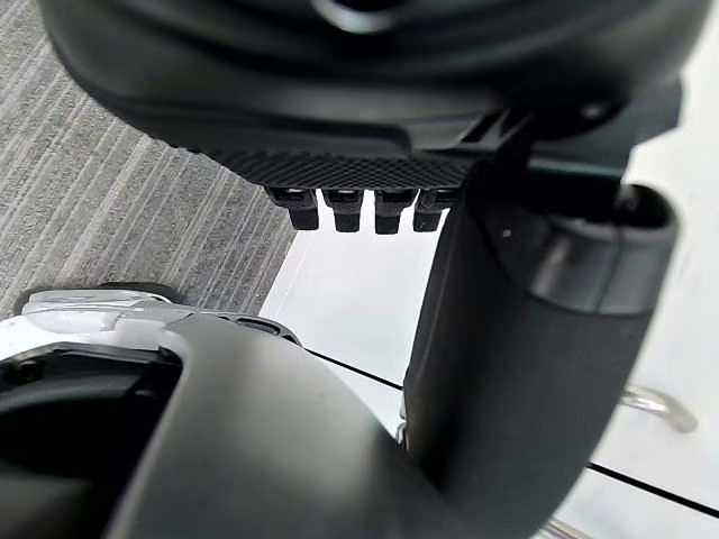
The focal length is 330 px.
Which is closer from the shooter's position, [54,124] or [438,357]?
[438,357]

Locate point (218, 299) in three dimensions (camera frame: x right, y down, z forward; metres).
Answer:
(-0.277, 0.024, 0.589)

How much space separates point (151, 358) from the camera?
95mm

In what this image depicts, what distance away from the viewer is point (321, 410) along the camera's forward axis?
0.210 ft

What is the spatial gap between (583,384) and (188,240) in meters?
0.620

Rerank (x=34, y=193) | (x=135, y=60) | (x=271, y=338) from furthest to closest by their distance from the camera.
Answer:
(x=34, y=193)
(x=271, y=338)
(x=135, y=60)

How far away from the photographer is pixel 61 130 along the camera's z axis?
1.517ft

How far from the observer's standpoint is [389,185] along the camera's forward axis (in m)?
0.089

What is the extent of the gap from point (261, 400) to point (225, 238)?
0.592 meters

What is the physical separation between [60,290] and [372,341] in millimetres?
471

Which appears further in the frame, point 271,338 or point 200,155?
point 200,155

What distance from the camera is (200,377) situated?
0.068 metres

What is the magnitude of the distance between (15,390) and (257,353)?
0.158ft

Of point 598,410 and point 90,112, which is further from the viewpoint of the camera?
point 90,112

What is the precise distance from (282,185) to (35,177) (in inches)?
22.91

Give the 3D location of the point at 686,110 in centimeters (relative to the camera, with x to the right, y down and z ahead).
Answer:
(18.9, -10.6, 19.9)

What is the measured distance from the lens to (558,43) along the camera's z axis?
0.039 m

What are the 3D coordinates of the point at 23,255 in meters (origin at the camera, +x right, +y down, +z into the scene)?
(-0.484, -0.041, 0.449)

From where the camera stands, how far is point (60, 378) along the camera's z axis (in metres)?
0.084

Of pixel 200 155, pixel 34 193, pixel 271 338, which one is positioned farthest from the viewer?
pixel 200 155

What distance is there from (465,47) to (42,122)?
0.655 m

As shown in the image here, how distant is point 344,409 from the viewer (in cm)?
6.6

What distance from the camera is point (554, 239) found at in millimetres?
43
